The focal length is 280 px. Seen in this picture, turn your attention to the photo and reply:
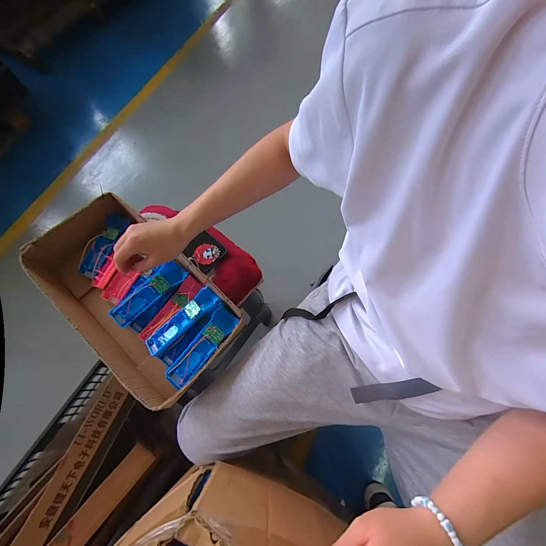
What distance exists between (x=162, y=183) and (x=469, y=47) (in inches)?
85.37

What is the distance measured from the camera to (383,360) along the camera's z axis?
399mm

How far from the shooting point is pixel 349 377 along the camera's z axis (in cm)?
46.4

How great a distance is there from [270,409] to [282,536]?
17.4 centimetres

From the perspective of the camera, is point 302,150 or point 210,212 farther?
point 210,212

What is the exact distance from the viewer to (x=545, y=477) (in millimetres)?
296

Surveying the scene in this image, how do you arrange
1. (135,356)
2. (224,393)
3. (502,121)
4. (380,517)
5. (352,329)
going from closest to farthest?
(502,121) → (380,517) → (352,329) → (224,393) → (135,356)

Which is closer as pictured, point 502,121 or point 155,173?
point 502,121

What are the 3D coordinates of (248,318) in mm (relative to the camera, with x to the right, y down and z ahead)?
(-76, 143, 885)

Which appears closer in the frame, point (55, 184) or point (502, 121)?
point (502, 121)

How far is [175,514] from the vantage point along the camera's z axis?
1.104 feet

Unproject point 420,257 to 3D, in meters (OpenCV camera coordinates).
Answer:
(0.133, -0.014, 0.253)

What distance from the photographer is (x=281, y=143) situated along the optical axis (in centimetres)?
41.4

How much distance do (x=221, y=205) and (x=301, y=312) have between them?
9.20 inches

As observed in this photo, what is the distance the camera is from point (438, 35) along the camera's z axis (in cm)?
14.6

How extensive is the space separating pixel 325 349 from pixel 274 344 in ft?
0.305

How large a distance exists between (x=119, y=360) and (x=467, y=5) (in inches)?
24.30

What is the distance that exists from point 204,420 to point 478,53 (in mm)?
568

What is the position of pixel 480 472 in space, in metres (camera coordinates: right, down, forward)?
(0.228, 0.219, 0.308)

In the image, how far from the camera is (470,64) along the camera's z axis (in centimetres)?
14.3

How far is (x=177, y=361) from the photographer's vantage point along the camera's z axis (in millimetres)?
509

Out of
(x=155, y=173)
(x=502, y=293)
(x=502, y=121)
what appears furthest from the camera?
(x=155, y=173)

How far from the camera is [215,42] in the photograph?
1.930 m
